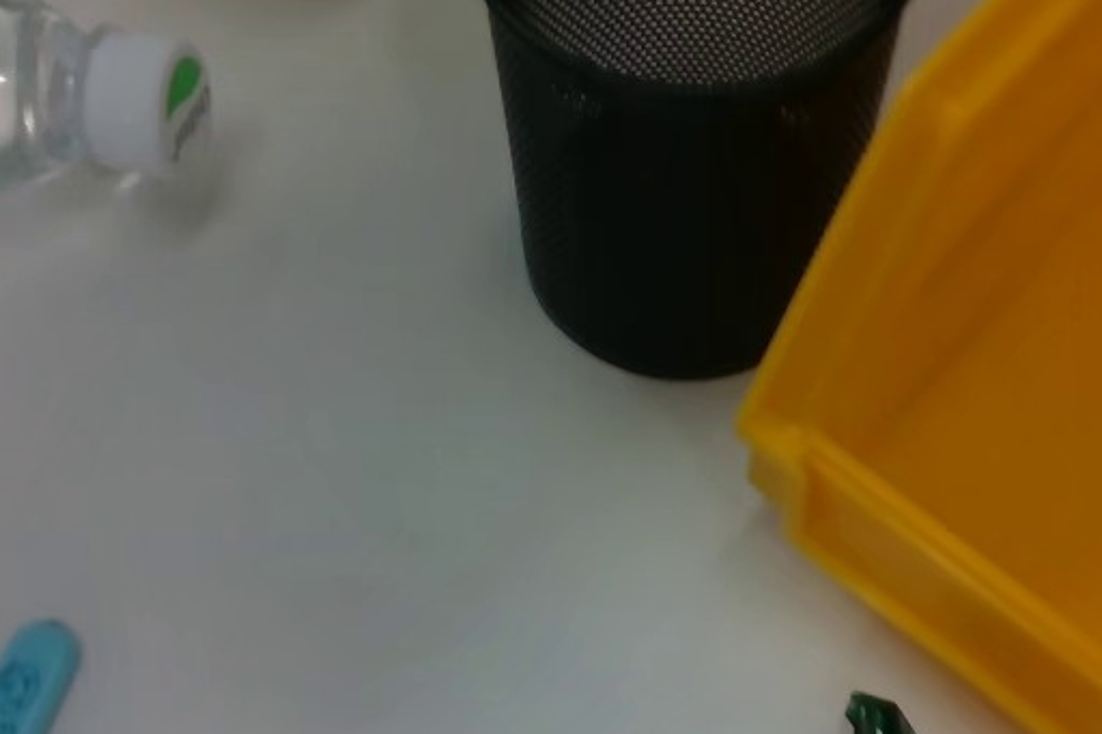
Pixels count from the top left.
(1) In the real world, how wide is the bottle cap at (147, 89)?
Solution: 28 millimeters.
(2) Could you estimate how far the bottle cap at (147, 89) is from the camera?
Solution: 291 millimeters.
